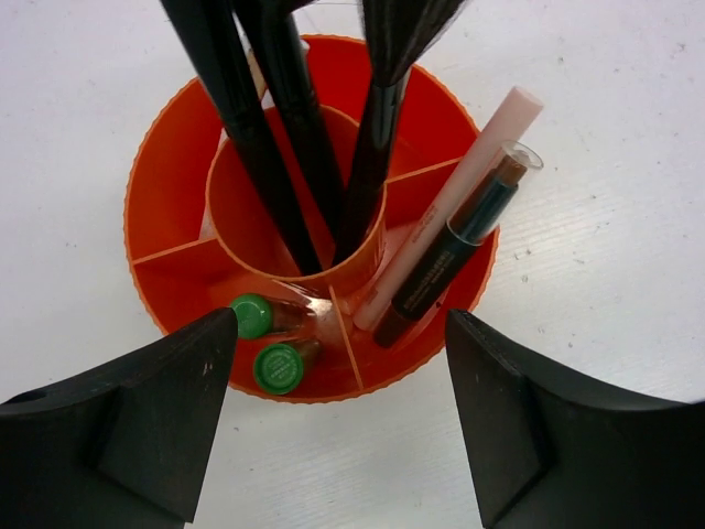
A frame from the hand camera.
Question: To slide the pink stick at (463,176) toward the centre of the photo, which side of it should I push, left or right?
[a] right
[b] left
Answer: [a] right

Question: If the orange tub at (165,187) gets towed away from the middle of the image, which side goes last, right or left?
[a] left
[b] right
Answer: [b] right

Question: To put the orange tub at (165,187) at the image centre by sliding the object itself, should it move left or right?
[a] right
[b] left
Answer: [a] right

